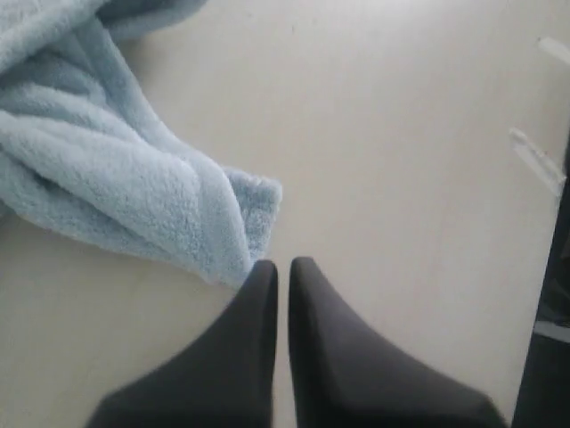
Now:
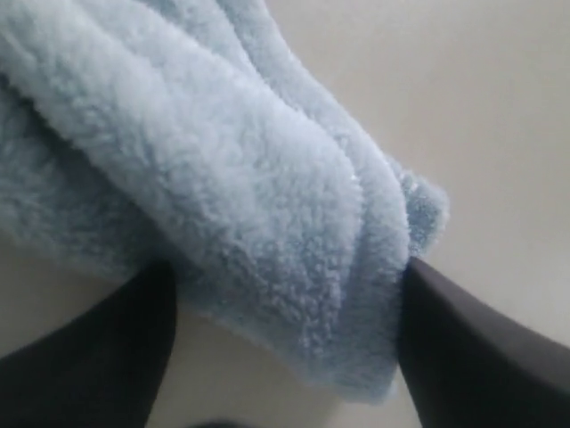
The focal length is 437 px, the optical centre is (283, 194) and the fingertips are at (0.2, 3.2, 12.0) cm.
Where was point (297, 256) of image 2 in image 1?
[161, 205]
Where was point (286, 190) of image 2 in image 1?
[148, 178]
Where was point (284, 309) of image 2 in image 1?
[165, 231]
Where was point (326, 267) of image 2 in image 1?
[181, 209]
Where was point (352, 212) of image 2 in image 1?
[190, 183]
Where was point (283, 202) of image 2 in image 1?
[147, 184]
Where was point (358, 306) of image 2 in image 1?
[210, 226]
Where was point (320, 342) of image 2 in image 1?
[195, 247]
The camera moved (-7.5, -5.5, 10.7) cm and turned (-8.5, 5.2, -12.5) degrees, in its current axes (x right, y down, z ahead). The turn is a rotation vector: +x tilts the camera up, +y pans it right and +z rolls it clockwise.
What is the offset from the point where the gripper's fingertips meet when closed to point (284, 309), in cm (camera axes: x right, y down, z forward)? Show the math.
In image 1: (165, 231)
Lens distortion: small
Corrected for the turn = (165, 231) rotated by (8.5, -5.2, 12.5) degrees = (123, 135)
Disparity in y = 135 − 309 = -174 px
Pixels from centre = 135 − 194 = -59 px
Depth = (focal length × move down − pixels from centre × move ahead) / disparity = (437 × (-5.5) − (-59) × 10.7) / (-174) = (-2403.5 − (-631.3)) / (-174) = -1772.2 / (-174) = 10.2 cm
Right of the camera = (x − centre x) × depth / focal length = (284 − 283) × 10.2 / 437 = 0.0 cm
Down from the camera = (y − centre y) × depth / focal length = (309 − 194) × 10.2 / 437 = 2.7 cm
From the fingertips = (right, down, depth) − fingertips = (0.0, 2.7, 10.2) − (0.2, 3.2, 12.0) = (-0.2, -0.5, -1.8) cm
Would closing now pinch that exact spot? maybe
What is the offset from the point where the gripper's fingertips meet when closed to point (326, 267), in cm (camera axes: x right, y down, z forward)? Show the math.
In image 1: (181, 209)
Lens distortion: small
Corrected for the turn = (181, 209) rotated by (8.5, -5.2, 12.5) degrees = (143, 116)
Disparity in x = 143 − 326 = -183 px
Pixels from centre = 143 − 283 = -140 px
Depth = (focal length × move right − pixels from centre × move ahead) / disparity = (437 × (-7.5) − (-140) × 10.7) / (-183) = (-3277.5 − (-1498)) / (-183) = -1779.5 / (-183) = 9.7 cm
Right of the camera = (x − centre x) × depth / focal length = (326 − 283) × 9.7 / 437 = 1.0 cm
Down from the camera = (y − centre y) × depth / focal length = (267 − 194) × 9.7 / 437 = 1.6 cm
From the fingertips = (right, down, depth) − fingertips = (1.0, 1.6, 9.7) − (0.2, 3.2, 12.0) = (0.8, -1.6, -2.3) cm
Would closing now pinch that exact spot? no
